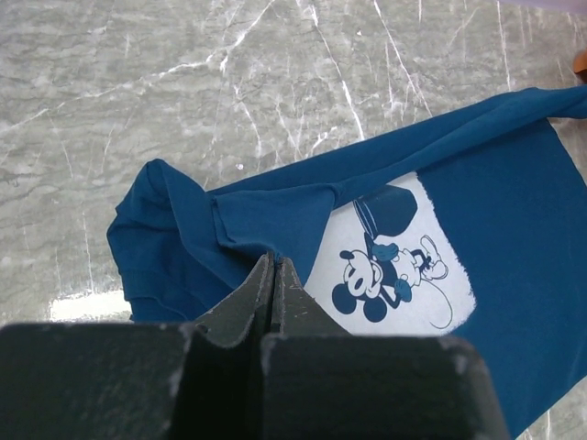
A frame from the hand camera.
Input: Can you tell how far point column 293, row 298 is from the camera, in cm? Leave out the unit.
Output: 9.7
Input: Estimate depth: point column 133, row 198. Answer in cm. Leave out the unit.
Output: 28.9
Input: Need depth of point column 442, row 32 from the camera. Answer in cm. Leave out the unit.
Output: 50.3
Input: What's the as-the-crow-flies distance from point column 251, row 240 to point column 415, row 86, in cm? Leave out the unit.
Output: 31.6
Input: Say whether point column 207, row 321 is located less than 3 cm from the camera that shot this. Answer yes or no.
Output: No
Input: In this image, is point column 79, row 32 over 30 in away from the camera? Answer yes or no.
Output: No
